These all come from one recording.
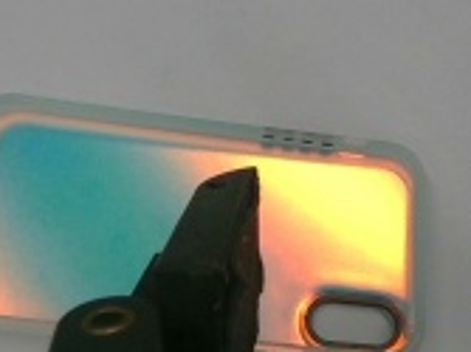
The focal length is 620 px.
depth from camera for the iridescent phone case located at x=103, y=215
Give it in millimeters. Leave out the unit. 199
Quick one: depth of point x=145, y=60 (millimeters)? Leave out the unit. 225
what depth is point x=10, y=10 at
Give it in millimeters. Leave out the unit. 234
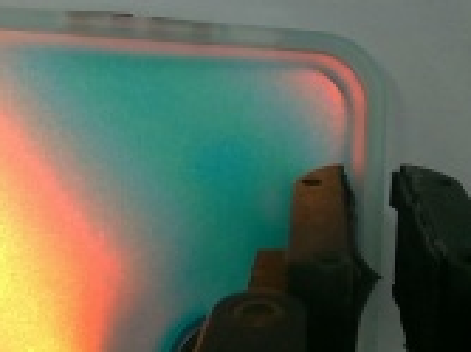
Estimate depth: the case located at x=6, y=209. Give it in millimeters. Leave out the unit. 111
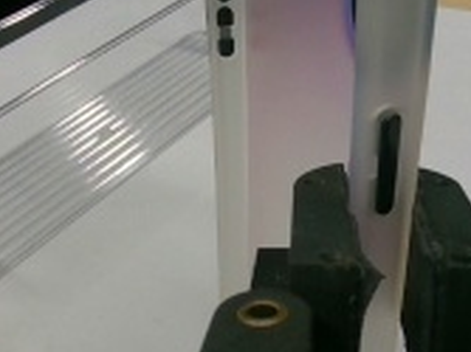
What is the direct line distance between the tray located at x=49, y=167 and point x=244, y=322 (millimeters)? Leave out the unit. 332
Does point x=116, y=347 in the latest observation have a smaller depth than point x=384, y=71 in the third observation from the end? no
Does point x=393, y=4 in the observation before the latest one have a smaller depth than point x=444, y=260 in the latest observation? no
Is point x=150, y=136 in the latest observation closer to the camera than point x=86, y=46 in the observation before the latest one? no
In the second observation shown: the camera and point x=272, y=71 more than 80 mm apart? yes
